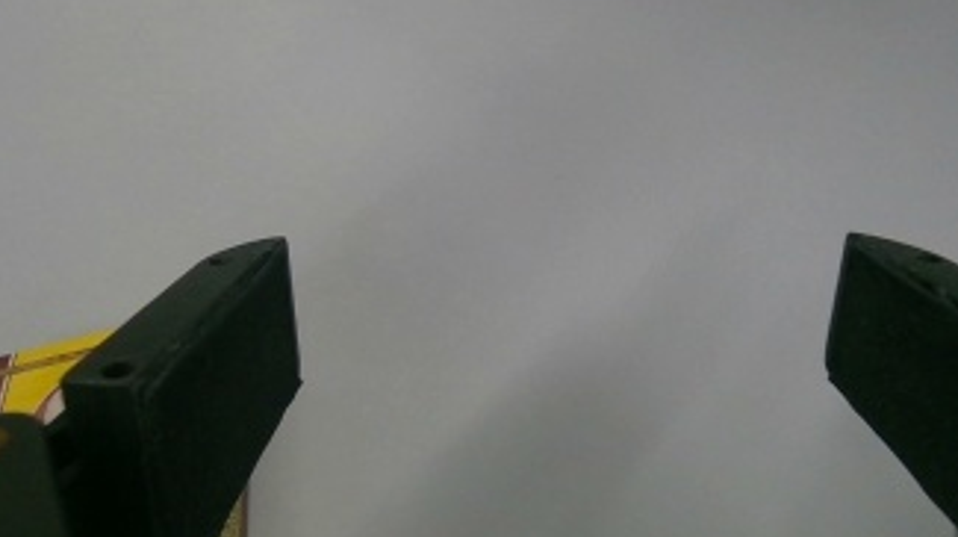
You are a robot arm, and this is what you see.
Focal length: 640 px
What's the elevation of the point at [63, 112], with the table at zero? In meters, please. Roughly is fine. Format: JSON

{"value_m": 0.00}

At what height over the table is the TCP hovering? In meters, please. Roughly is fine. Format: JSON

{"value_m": 0.04}

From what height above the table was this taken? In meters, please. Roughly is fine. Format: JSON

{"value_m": 0.14}

